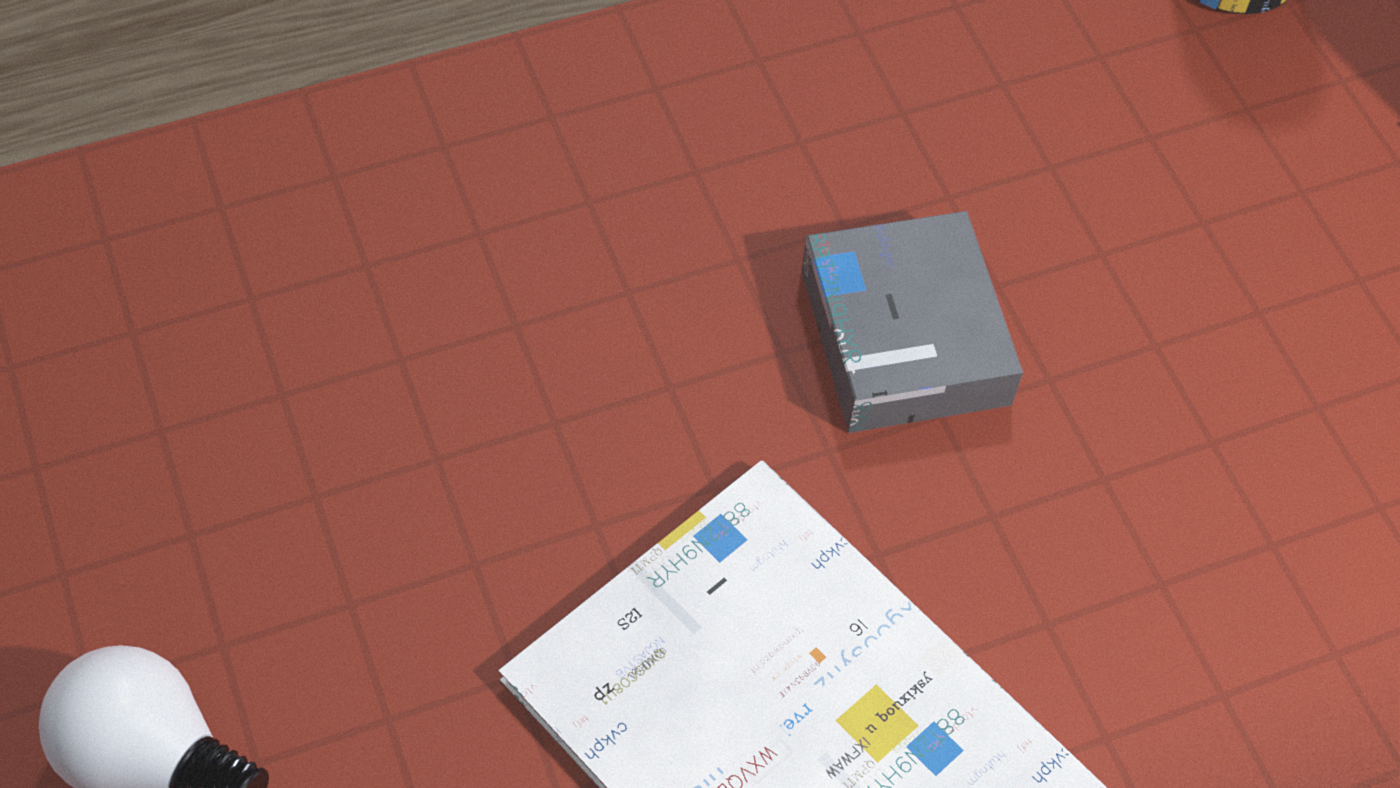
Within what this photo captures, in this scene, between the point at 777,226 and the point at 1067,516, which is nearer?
the point at 1067,516

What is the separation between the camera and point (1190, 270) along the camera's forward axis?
2.937ft

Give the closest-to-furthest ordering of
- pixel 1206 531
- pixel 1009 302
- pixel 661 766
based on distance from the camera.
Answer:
pixel 661 766 < pixel 1206 531 < pixel 1009 302

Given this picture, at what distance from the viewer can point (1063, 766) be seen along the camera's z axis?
2.502 ft

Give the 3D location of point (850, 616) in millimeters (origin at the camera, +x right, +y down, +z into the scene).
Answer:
(59, 87, 791)

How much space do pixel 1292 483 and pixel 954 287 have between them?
0.162 m

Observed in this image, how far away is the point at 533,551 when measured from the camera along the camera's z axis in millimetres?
811

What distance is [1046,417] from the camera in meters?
0.853

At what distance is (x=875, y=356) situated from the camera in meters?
0.833

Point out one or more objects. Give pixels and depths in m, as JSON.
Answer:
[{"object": "bulb", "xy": [134, 727], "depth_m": 0.714}]

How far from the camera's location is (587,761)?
756mm

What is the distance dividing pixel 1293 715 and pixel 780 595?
20.4 centimetres

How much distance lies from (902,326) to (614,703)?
20.0cm

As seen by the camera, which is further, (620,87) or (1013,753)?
(620,87)

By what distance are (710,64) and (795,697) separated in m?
0.321

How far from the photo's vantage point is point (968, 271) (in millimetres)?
856

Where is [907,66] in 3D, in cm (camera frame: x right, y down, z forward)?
(9.7, -15.3, 94.9)

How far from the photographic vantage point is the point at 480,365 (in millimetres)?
855
